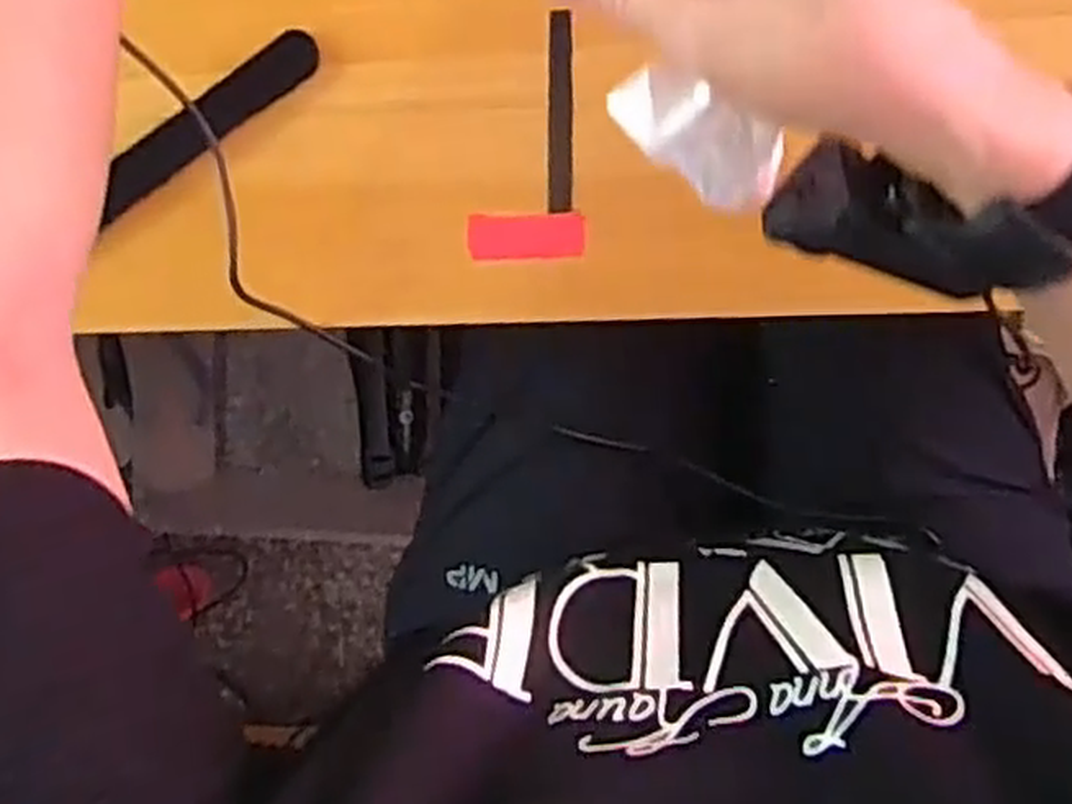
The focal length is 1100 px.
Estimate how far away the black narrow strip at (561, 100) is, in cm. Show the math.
Opposite edges: (560, 10), (560, 213)
Physical size ≈ 8.6 cm
Size in pixels = 213 - 10 = 203 px
Distance from the camera = focal length · physical size / size in pixels = 1100 · 8.6 / 203 = 46.6 cm
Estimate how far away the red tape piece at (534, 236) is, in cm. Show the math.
Opposite edges: (466, 238), (586, 235)
Physical size ≈ 5.2 cm
Size in pixels = √((586 - 466)² + (238 - 235)²) = 120 px
Distance from the camera = focal length · physical size / size in pixels = 1100 · 5.2 / 120 = 47.7 cm
